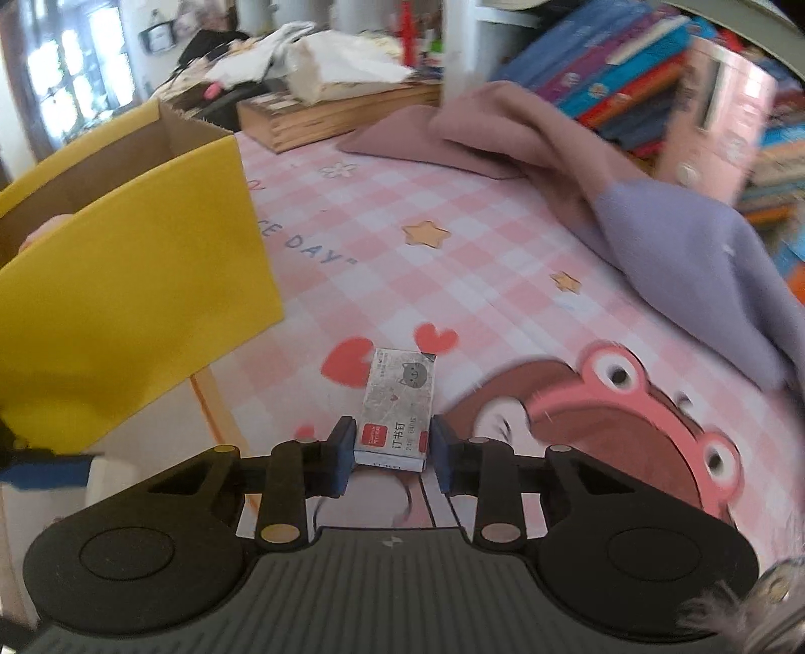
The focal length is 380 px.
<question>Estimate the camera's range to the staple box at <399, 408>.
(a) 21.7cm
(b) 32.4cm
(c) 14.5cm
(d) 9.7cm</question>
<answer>c</answer>
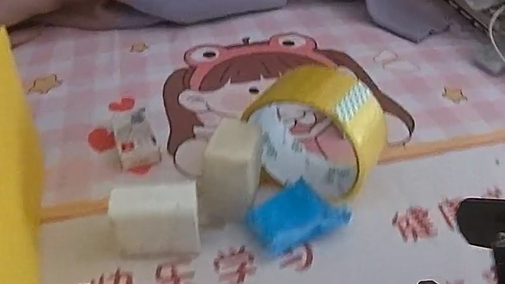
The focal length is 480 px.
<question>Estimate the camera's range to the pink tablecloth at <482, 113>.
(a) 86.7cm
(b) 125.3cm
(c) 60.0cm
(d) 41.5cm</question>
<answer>d</answer>
